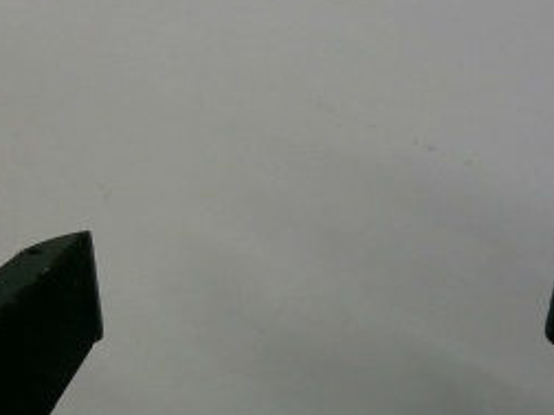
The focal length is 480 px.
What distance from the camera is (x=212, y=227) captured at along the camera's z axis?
159mm

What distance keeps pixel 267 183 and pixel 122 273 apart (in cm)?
5.7

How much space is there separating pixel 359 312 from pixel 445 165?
66 mm

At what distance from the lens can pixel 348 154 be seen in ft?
0.574

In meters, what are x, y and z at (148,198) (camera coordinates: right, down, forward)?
(-0.045, -0.003, 0.169)

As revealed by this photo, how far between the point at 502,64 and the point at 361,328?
0.137 metres

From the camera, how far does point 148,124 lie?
19.4cm

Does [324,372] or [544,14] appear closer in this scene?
[324,372]

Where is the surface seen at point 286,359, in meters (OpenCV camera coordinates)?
(0.003, 0.041, 0.129)

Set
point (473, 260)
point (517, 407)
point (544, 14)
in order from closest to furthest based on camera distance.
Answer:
point (517, 407) → point (473, 260) → point (544, 14)

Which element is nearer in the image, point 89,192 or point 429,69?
point 89,192

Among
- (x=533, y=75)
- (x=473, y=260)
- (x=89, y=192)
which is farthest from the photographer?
(x=533, y=75)

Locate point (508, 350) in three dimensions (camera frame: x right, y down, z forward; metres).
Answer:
(0.062, 0.038, 0.126)

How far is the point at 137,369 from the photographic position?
130 millimetres

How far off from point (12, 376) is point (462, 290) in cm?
11.6

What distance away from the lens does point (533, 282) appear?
0.138 meters

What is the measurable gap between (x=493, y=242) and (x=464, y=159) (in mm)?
36

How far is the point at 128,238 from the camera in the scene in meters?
0.159

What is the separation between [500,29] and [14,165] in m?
0.216

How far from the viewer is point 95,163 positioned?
182mm

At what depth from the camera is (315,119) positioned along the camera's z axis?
0.617ft

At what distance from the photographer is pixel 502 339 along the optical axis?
0.420 ft

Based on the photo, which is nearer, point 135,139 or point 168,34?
point 135,139
